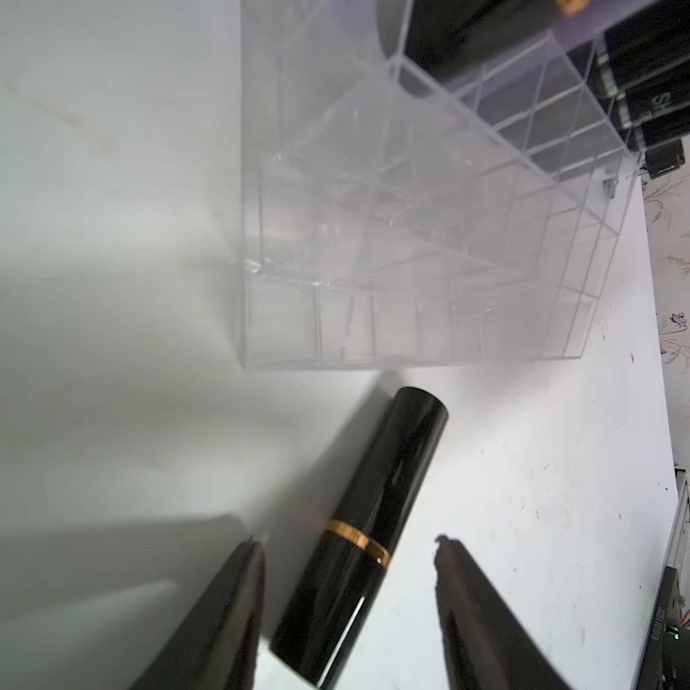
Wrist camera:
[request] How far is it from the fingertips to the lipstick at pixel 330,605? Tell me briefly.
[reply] The lipstick at pixel 330,605 sits 1.4 cm from the gripper's fingertips.
